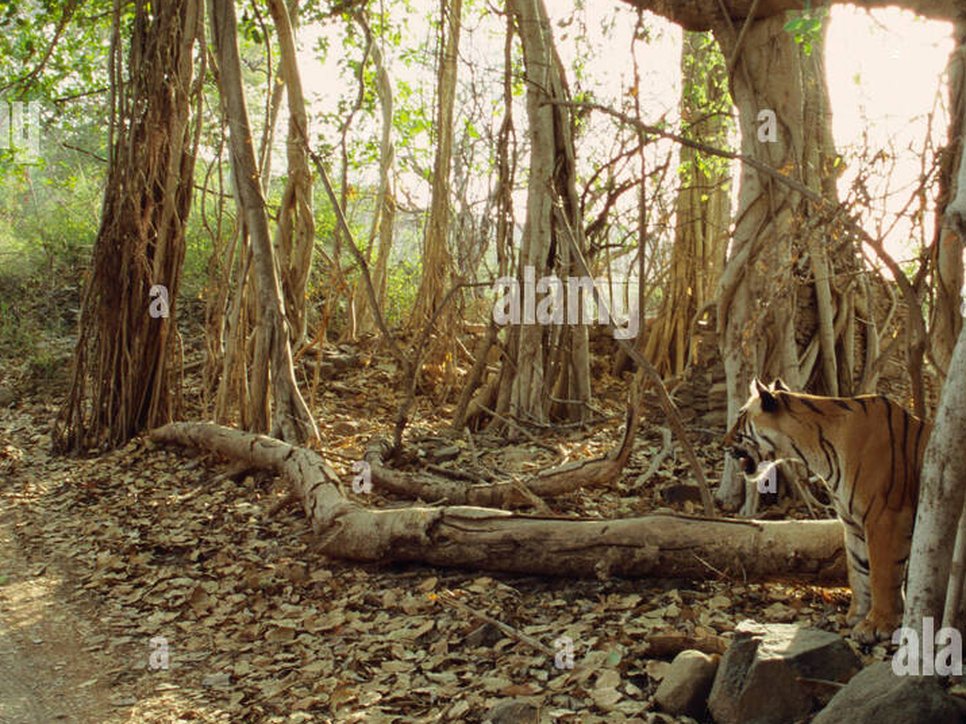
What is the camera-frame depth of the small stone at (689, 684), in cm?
368.4
